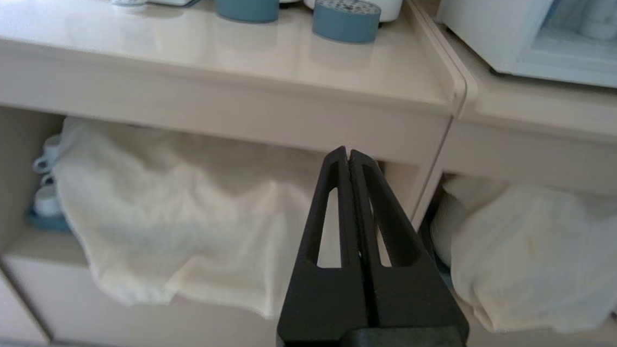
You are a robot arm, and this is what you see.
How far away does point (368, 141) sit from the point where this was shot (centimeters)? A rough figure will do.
It's 50 centimeters away.
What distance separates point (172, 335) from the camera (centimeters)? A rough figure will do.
I'd say 91 centimeters.
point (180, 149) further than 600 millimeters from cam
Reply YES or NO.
YES
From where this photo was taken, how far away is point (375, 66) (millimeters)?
Its depth is about 534 millimeters.
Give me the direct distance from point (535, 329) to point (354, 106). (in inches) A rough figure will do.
Just about 27 inches.
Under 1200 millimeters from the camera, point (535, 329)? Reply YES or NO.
YES
